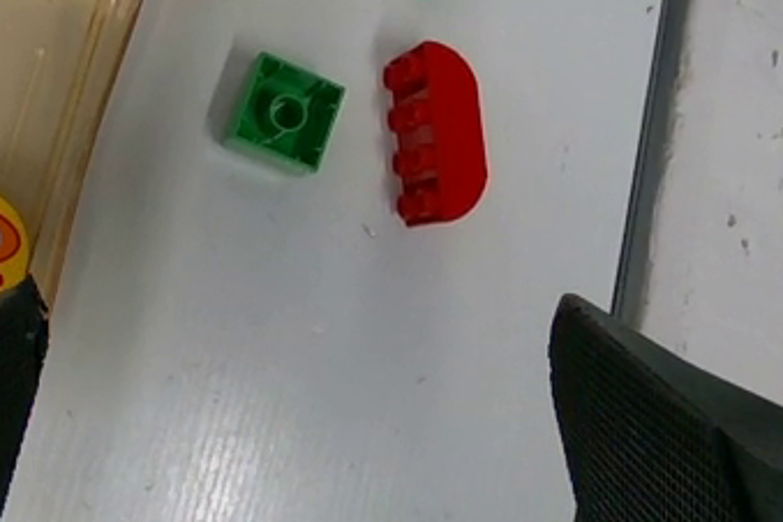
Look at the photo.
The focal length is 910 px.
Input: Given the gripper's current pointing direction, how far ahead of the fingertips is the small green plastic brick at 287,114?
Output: 139 mm ahead.
